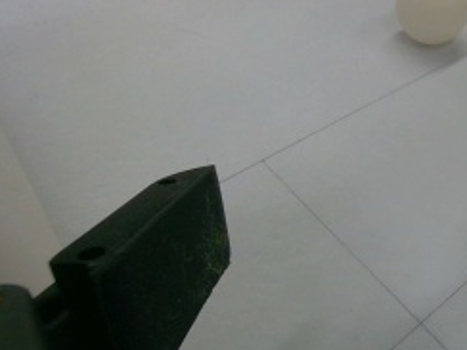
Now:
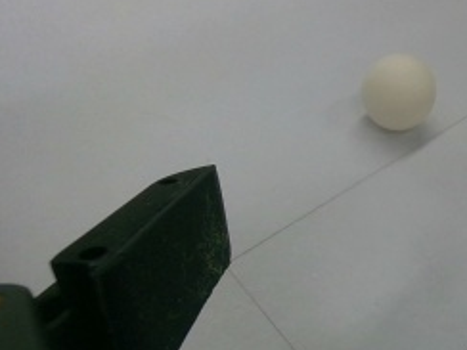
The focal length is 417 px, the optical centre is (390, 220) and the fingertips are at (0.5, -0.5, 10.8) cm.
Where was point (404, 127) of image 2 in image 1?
[439, 41]
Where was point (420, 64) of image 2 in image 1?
out of view
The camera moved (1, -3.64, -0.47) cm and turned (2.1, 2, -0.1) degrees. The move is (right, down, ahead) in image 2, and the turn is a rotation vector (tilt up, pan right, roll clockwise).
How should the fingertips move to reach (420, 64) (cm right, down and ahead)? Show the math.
Same point in image 1: out of view, so can't triangulate
Estimated depth ≈ 21.6 cm
Right of the camera = (x − centre x) × depth ÷ focal length = (420 − 390) × 21.6 ÷ 417 = 1.6 cm
Down from the camera = (y − centre y) × depth ÷ focal length = (64 − 220) × 21.6 ÷ 417 = -8.1 cm
Offset = (right, down, depth) − fingertips = (1.6, -8.1, 21.6) − (0.5, -0.5, 10.8) = (1.1, -7.6, 10.8) cm
Is that point where the fingertips would close? no
